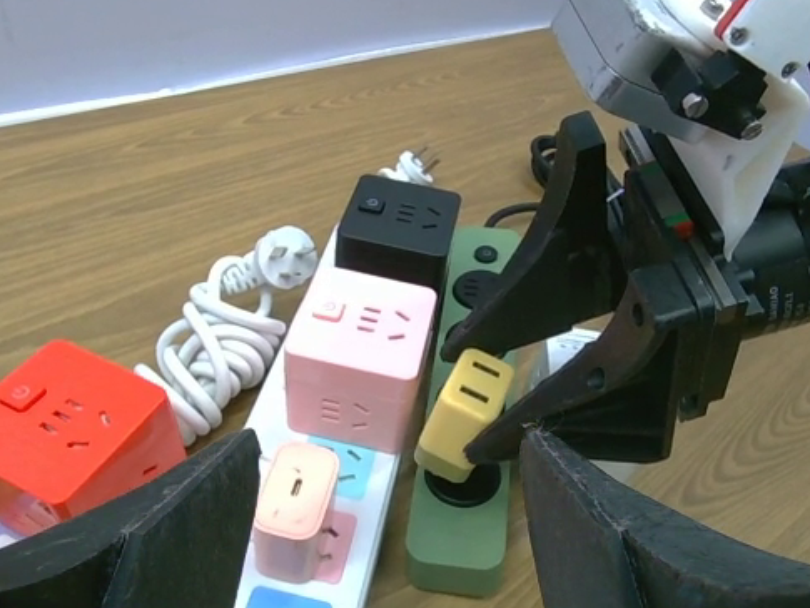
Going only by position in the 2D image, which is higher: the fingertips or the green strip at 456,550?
the fingertips
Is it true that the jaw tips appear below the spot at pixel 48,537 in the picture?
no
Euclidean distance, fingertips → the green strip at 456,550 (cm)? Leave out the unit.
15.9
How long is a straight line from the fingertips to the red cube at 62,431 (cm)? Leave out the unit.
15.0
